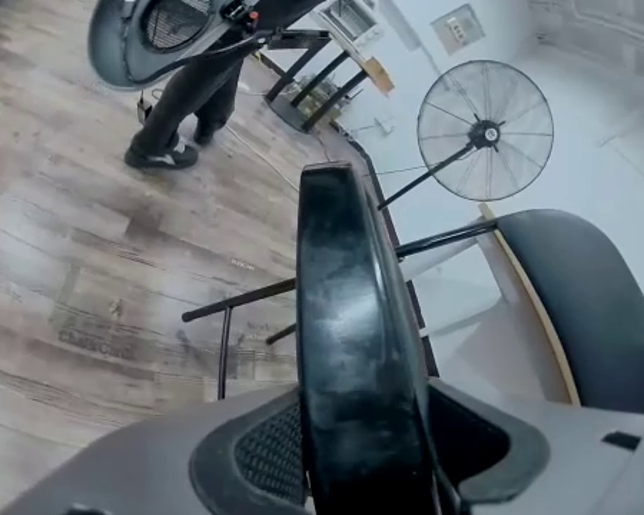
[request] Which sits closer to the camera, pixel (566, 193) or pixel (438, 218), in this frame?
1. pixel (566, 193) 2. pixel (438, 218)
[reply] 1
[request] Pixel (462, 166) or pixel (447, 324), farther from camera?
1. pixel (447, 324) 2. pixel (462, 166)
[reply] 1
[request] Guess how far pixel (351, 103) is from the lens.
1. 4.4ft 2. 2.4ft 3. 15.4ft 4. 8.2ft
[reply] 4
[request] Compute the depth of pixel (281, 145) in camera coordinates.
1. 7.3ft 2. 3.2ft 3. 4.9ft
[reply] 3
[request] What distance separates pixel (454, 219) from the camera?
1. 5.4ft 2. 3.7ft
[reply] 1
